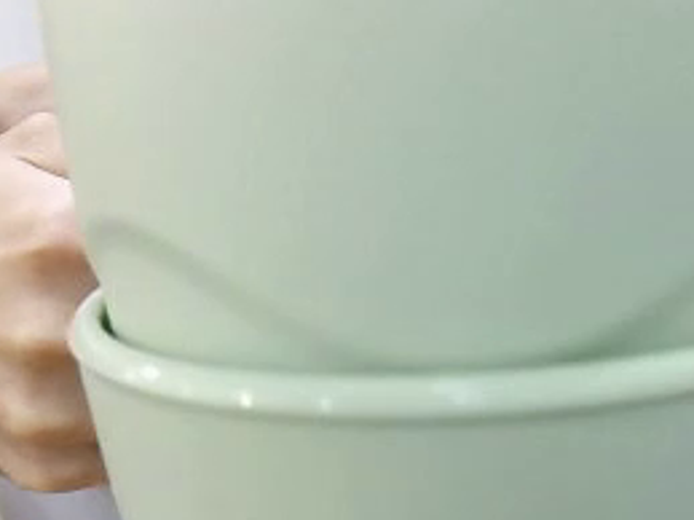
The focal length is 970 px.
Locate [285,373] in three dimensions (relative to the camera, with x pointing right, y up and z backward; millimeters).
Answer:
(-4, -7, -64)

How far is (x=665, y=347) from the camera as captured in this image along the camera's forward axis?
62mm

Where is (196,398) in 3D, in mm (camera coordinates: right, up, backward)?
(-10, -9, -66)

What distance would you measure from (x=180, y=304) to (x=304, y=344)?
0.034 feet

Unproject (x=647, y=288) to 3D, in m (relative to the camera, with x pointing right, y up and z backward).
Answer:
(0.019, -0.002, -0.061)

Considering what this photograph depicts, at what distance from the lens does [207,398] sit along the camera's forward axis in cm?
6.6

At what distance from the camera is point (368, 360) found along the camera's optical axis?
0.063 meters

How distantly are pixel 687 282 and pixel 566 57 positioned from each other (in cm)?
1.7

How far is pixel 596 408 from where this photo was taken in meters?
0.060

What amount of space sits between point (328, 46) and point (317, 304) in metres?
0.016

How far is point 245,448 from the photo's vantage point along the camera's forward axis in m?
0.065

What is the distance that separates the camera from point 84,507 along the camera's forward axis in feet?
7.740

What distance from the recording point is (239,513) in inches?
2.67

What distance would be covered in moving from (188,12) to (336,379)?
2.6cm

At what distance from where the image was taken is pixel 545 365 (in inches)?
2.42

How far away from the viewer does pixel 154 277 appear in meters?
0.070

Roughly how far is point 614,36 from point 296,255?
2.4cm
